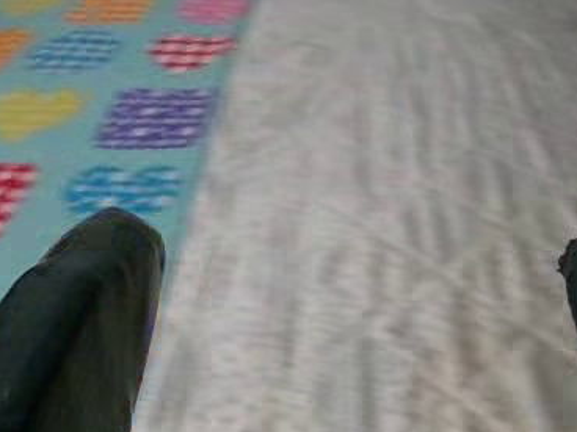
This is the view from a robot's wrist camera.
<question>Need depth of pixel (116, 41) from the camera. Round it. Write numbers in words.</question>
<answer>Ninety-eight centimetres.</answer>
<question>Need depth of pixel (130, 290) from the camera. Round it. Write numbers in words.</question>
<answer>Eight centimetres.</answer>
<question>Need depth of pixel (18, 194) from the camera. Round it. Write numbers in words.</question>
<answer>Seventy-one centimetres.</answer>
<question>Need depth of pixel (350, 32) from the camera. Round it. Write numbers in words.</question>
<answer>Ninety-nine centimetres.</answer>
